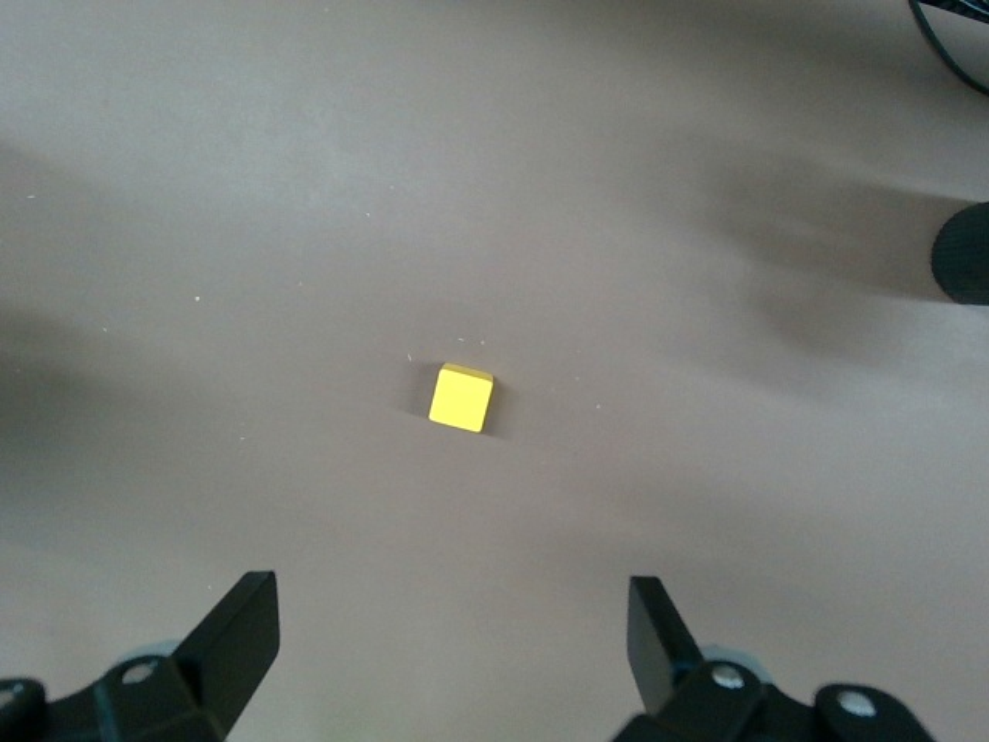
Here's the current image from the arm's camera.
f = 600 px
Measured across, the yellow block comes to 4.8cm.
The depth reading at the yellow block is 55.4cm.
